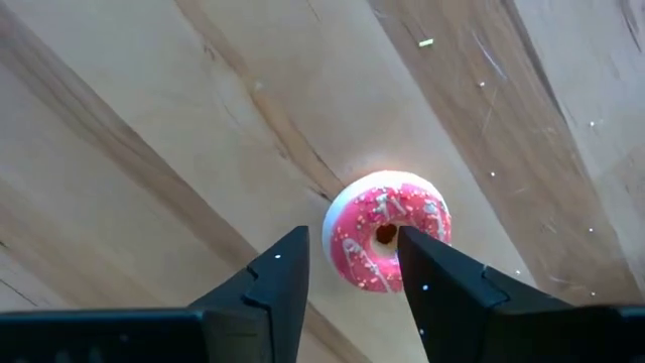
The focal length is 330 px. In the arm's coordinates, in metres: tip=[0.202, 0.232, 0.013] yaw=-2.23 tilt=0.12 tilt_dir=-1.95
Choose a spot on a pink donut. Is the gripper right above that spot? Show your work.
Pink donut: pixel (388, 198)
Where the gripper would land: (356, 229)
Gap right in the picture: about 0.010 m
Gap up in the picture: about 0.012 m
Picture right, in the arm's axes = (cos(yaw), sin(yaw)) = (cos(-2.23), sin(-2.23)) = (-0.612, -0.790)
Picture up, in the arm's axes = (-sin(yaw), cos(yaw)) = (0.790, -0.612)
Move = gap right * picture right + gap up * picture up = 0.010 * (-0.612, -0.790) + 0.012 * (0.790, -0.612) = (0.003, -0.015) m
Goal = tip + move = (0.202, 0.232) + (0.003, -0.015) = (0.205, 0.217) m
Distance to move = sqrt(0.003^2 + (-0.015)^2) = 0.015 m
Lined up (within 0.02 m)? 0.015 < 0.02, so yes
